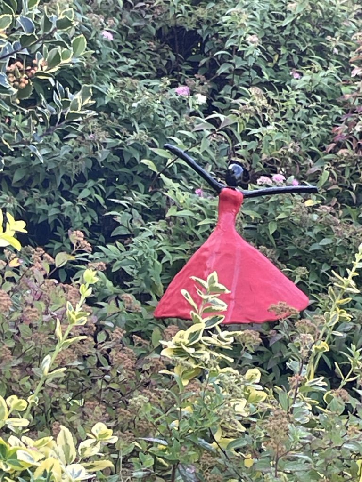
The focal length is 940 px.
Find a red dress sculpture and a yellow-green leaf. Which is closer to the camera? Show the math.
Red dress sculpture: at (232, 265), depth ≈ 173.8 cm
Yellow-green leaf: at (66, 444), depth ≈ 125.1 cm
Compare the depths: 125.1 < 173.8
Answer: yellow-green leaf
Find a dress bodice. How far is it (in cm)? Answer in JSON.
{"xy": [228, 207], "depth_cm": 180.8}
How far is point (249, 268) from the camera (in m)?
1.745
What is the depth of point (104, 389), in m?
1.577
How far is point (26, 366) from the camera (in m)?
1.570
